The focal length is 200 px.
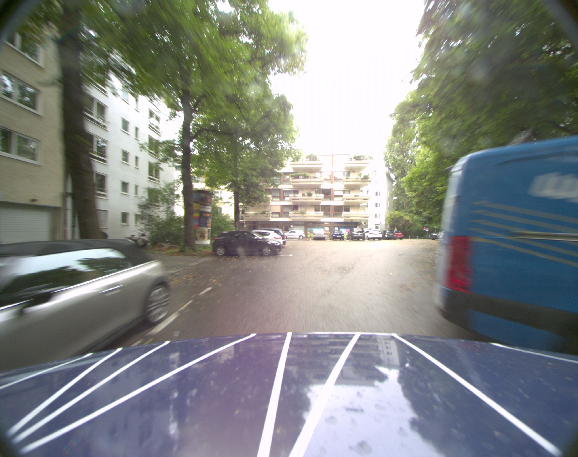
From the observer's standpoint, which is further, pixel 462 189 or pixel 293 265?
pixel 293 265

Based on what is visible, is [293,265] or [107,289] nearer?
[107,289]

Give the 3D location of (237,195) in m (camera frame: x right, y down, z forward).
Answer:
(-5.78, -3.71, 22.86)

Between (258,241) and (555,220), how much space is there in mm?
10519

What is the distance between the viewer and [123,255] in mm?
3127

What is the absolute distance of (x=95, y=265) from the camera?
263 centimetres

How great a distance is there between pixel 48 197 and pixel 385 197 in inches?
2107

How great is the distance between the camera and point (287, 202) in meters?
34.3

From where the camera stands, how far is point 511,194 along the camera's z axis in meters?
1.88

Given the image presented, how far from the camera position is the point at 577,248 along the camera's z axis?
1613mm

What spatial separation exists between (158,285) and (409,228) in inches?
2155

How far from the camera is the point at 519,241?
180 cm

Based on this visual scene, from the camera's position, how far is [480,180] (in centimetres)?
201

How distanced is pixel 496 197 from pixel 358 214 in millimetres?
30586

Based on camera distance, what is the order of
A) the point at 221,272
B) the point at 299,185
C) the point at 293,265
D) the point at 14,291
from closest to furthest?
the point at 14,291 < the point at 221,272 < the point at 293,265 < the point at 299,185

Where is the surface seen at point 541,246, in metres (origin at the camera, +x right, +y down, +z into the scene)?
(2.14, 0.16, 1.72)

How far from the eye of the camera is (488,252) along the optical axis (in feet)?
6.29

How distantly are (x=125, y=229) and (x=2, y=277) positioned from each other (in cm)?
1942

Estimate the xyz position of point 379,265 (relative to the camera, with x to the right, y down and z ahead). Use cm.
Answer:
(391, 160, 880)

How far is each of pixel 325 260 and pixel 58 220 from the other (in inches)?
641

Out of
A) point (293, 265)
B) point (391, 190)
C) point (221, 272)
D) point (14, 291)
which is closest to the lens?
point (14, 291)

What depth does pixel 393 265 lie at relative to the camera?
8.74 m

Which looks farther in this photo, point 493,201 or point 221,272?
point 221,272
